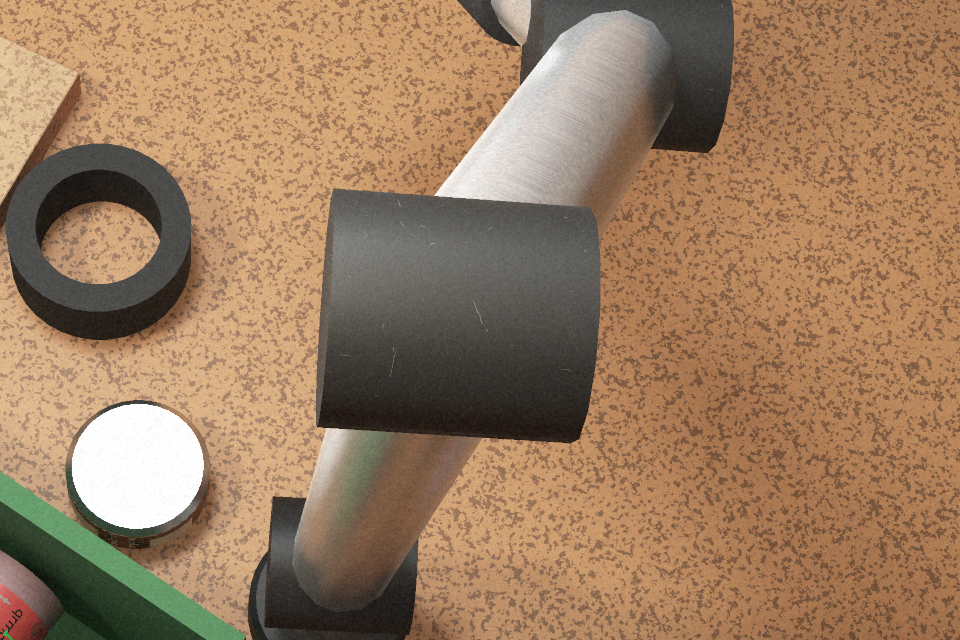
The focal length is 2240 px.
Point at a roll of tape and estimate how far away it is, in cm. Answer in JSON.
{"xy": [89, 184], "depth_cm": 139.5}
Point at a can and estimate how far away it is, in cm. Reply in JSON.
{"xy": [138, 474], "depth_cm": 132.4}
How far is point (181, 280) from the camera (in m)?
1.385
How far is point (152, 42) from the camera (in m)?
1.466
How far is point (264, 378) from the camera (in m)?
1.393
